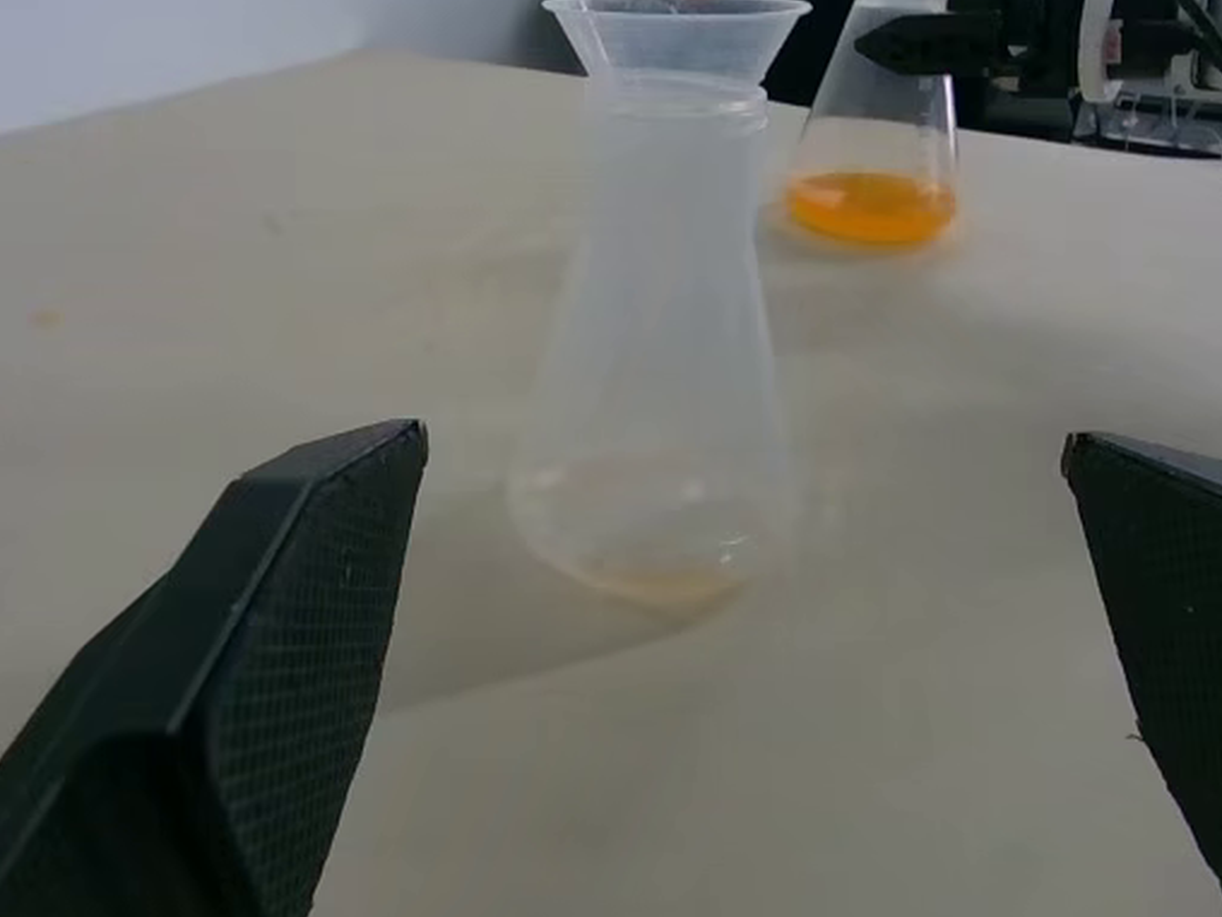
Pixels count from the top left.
If this photo were printed on thin paper and viewed from the front, which side would the orange liquid seen at (855, 203) be on, right or left?

right

To hold on to the bottle seen at (876, 160) with a single half-width crop, which side should I cut away, right or left?

left

